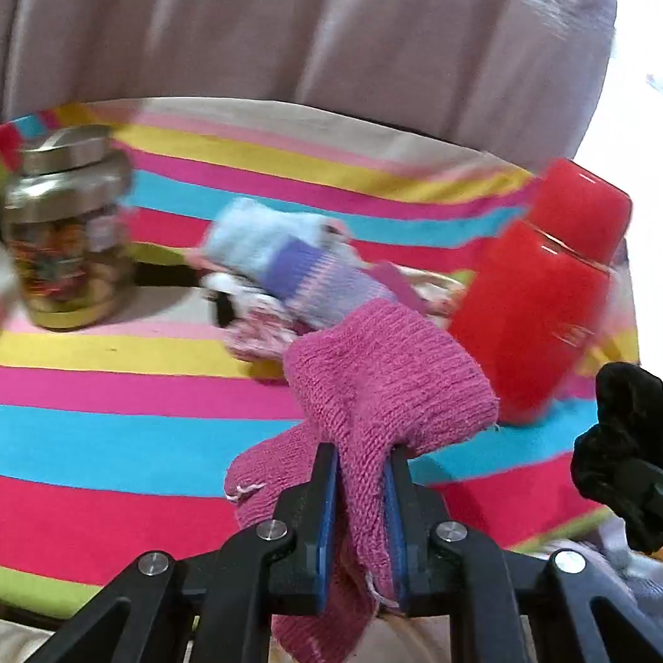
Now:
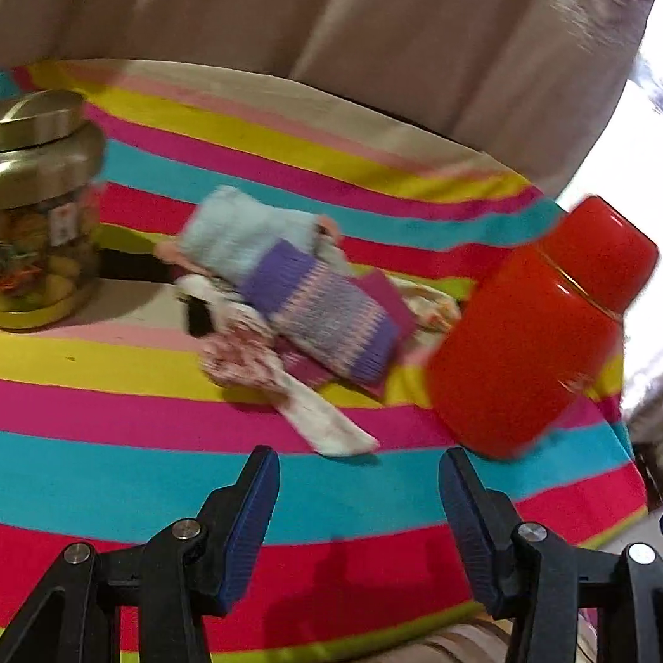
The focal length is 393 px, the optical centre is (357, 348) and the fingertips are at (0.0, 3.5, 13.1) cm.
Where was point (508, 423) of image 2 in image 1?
[519, 386]
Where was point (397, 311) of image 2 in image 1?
[406, 296]
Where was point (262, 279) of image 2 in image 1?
[278, 271]
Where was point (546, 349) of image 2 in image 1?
[541, 308]
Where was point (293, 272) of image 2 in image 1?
[305, 263]
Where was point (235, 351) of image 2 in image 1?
[254, 329]
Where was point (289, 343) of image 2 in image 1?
[305, 325]
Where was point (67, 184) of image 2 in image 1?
[103, 199]
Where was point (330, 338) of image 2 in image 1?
[342, 317]
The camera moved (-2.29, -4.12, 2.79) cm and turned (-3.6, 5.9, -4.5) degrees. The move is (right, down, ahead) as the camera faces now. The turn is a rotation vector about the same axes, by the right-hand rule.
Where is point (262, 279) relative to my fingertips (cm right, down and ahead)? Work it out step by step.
Match in image 1: (278, 271)
Lens distortion: small
With the camera's turn undone = (278, 271) rotated by (3.6, -5.9, 4.5) degrees = (241, 235)
Shift in y = 235 - 279 = -44 px
Pixels from centre = 235 - 348 = -113 px
Depth = (focal length · move down - pixels from centre · move ahead) / shift = (393 · (-4.12) - (-113) · 2.79) / (-44) = (-1619.16 - (-315.27)) / (-44) = -1303.89 / (-44) = 29.6 cm
Right of the camera ≈ -7.4 cm
Down from the camera ≈ -5.4 cm
Offset = (right, down, depth) - fingertips = (-7.4, -5.4, 29.6) - (0.0, 3.5, 13.1) = (-7.4, -8.9, 16.5) cm
Between the fingers? no
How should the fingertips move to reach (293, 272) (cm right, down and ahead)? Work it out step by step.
Match in image 1: (305, 263)
Lens distortion: small
With the camera's turn undone = (305, 263) rotated by (3.6, -5.9, 4.5) degrees = (270, 229)
Shift in y = 229 - 272 = -43 px
Pixels from centre = 229 - 348 = -119 px
Depth = (focal length · move down - pixels from centre · move ahead) / shift = (393 · (-4.12) - (-119) · 2.79) / (-43) = (-1619.16 - (-332.01)) / (-43) = -1287.15 / (-43) = 29.9 cm
Right of the camera ≈ -5.1 cm
Down from the camera ≈ -5.9 cm
Offset = (right, down, depth) - fingertips = (-5.1, -5.9, 29.9) - (0.0, 3.5, 13.1) = (-5.1, -9.4, 16.8) cm
Between the fingers? no
